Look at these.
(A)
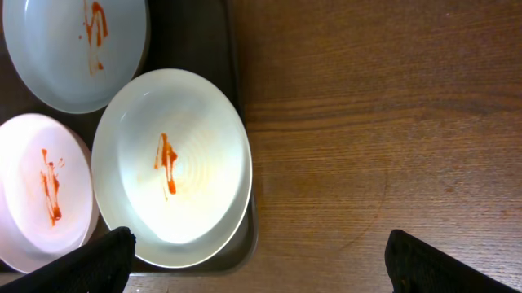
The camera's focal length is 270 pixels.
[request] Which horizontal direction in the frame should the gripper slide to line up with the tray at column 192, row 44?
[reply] Left
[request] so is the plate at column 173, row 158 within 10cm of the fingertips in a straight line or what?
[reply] Nope
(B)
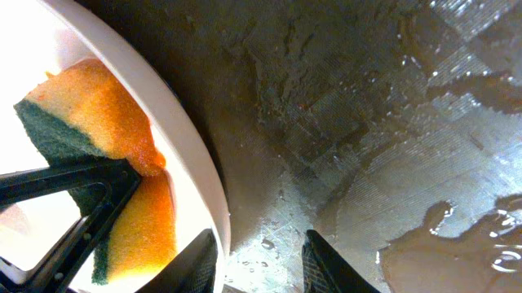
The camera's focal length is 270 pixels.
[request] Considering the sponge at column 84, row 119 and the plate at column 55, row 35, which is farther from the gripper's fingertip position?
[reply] The plate
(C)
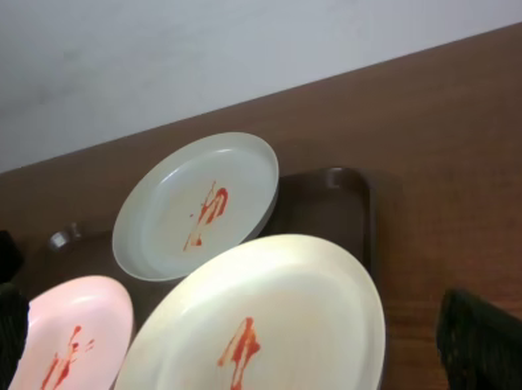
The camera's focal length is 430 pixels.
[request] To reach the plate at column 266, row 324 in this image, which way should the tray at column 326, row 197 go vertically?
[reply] Down
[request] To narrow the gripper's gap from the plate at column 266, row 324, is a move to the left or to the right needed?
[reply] Right
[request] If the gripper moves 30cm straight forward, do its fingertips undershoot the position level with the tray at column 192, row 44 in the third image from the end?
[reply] Nope
